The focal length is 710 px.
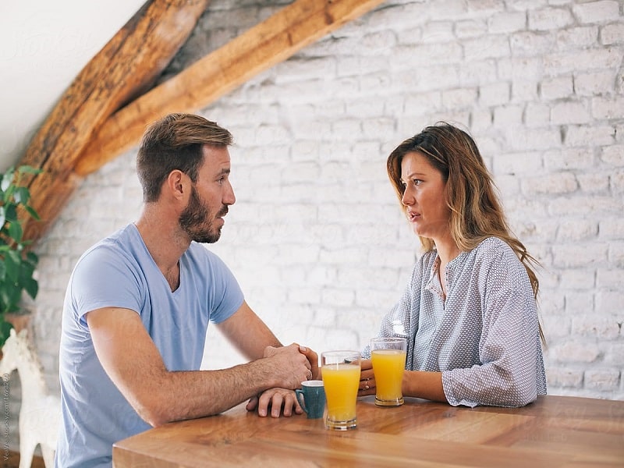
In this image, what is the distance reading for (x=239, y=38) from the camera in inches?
135

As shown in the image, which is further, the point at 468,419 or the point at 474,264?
the point at 474,264

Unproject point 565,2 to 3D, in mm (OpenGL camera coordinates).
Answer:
(1039, 946, -2914)

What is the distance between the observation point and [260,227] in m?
3.58

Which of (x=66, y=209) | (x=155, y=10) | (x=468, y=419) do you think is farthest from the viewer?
(x=66, y=209)

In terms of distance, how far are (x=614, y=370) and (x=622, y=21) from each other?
1.38 m

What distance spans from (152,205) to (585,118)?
183 cm

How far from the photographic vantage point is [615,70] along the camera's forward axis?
2.82 meters

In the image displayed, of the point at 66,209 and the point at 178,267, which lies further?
the point at 66,209

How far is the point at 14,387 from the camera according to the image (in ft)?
12.2

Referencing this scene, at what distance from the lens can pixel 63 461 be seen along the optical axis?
70.1 inches

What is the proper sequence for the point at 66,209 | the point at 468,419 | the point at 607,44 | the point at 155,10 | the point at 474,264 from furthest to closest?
the point at 66,209
the point at 155,10
the point at 607,44
the point at 474,264
the point at 468,419

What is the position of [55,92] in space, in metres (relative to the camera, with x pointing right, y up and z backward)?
(-1.28, 0.70, -3.54)

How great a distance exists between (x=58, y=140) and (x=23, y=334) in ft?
3.33

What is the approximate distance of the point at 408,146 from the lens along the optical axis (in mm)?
2146

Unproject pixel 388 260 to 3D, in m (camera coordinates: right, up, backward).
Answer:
(0.35, -0.12, -3.26)

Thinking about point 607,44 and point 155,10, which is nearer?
point 607,44

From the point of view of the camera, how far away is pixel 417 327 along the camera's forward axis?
2.08m

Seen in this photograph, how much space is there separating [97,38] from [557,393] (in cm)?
261

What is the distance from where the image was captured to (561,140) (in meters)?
2.91

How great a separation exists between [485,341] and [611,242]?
135cm

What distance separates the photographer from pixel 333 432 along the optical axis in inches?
55.2

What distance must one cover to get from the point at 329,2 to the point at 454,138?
1417 mm
